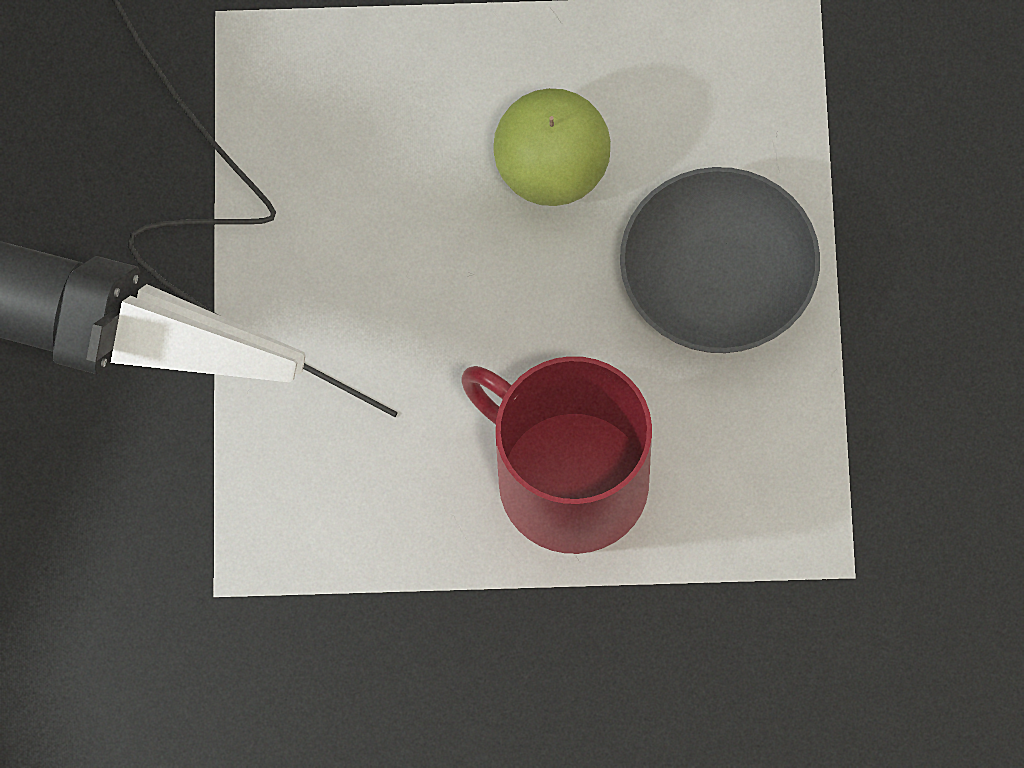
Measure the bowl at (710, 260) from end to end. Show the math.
Real size: about 12.0 cm
Edges: (620, 260), (819, 260)
Apparent size = 819 - 620 = 199 px
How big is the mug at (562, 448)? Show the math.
Real size: about 9.4 cm
Edges: (498, 470), (650, 419)
Apparent size = sqrt((650 - 498)^2 + (470 - 419)^2) = 160 px
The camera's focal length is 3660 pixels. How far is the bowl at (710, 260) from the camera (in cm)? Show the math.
Distance = focal length * real size / apparent size = 3660 * 12.0 / 199 = 220.7 cm
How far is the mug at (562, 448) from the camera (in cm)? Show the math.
Distance = focal length * real size / apparent size = 3660 * 9.4 / 160 = 215.0 cm
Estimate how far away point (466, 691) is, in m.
2.153
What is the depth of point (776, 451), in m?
2.201
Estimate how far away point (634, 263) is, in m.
2.223
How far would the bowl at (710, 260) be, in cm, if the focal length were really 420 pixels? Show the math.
Distance = focal length * real size / apparent size = 420 * 12.0 / 199 = 25.3 cm
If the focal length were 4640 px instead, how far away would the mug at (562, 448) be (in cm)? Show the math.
Distance = focal length * real size / apparent size = 4640 * 9.4 / 160 = 272.6 cm
